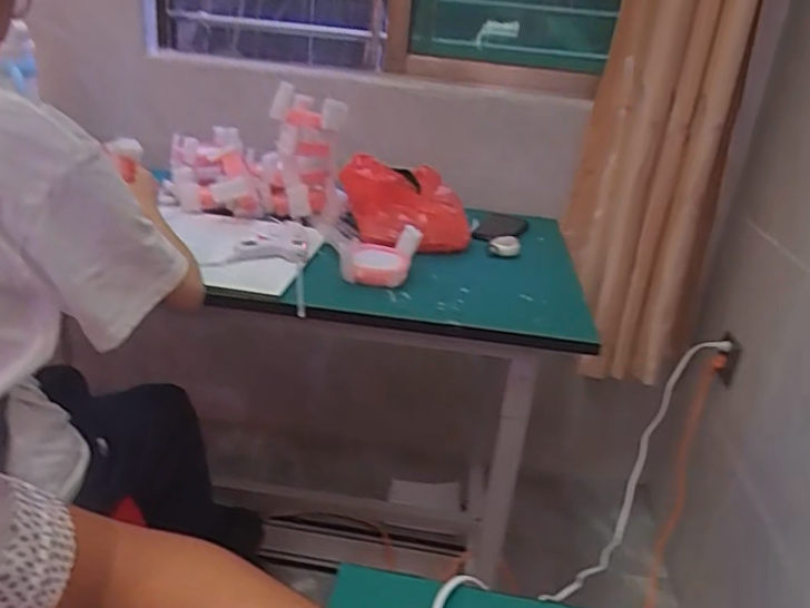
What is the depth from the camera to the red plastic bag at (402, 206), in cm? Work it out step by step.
Edge pixels: (344, 192), (466, 215)
Actual span across the line of sight ≈ 22.0 cm
Span in the image = √((466 − 344)² + (215 − 192)²) = 124 px
Focal length ≈ 660 px
Distance = focal length × actual span / span in the image = 660 × 22.0 / 124 = 117.1 cm
